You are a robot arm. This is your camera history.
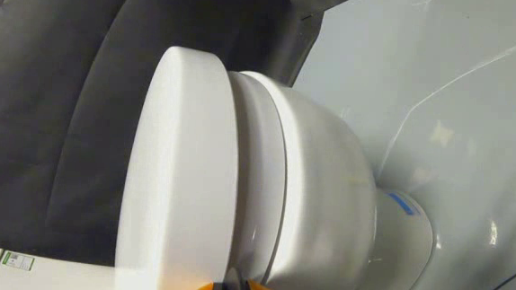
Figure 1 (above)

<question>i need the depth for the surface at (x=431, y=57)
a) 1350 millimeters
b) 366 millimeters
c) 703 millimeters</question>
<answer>b</answer>
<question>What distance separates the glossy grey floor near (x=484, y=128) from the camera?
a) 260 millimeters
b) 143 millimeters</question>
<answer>a</answer>
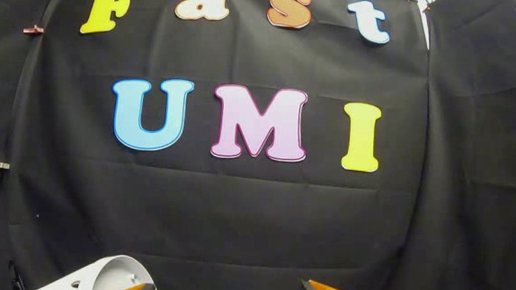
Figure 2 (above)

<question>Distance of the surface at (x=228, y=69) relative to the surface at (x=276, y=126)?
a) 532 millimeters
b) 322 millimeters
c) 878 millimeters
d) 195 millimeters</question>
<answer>b</answer>
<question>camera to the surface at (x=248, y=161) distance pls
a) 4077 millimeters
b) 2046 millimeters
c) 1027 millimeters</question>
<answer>c</answer>
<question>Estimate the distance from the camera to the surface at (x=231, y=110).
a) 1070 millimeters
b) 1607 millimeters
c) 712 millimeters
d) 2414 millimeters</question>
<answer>a</answer>
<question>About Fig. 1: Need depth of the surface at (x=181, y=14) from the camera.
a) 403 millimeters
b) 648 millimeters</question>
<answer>b</answer>
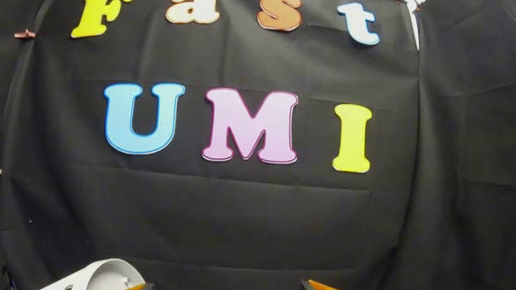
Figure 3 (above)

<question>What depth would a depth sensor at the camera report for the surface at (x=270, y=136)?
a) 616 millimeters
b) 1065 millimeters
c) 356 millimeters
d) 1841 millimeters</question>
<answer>b</answer>
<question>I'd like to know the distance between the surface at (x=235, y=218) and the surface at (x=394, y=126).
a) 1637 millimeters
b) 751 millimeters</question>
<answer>b</answer>
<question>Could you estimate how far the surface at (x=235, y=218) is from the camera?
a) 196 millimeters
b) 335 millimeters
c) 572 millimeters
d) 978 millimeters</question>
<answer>d</answer>
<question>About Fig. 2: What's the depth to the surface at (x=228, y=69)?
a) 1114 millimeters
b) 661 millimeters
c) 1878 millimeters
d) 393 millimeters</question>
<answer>a</answer>
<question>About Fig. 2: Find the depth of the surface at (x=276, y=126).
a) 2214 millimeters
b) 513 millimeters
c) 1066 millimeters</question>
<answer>c</answer>
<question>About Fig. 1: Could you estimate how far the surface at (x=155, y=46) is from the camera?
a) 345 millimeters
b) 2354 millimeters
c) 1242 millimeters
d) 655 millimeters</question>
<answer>d</answer>
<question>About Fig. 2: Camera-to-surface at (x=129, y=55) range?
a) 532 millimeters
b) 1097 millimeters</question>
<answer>b</answer>
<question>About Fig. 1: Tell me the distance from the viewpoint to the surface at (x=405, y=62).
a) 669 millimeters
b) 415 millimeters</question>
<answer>b</answer>
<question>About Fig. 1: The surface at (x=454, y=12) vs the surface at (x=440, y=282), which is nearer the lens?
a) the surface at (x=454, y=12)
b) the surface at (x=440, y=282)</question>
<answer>b</answer>
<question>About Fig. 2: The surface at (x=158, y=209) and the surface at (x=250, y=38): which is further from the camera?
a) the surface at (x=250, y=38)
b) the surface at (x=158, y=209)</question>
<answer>a</answer>
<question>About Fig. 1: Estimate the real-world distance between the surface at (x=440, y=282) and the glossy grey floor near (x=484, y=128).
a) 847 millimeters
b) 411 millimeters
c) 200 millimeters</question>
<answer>c</answer>
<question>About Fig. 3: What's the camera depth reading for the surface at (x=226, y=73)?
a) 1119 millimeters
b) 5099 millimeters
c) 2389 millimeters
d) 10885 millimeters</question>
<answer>a</answer>
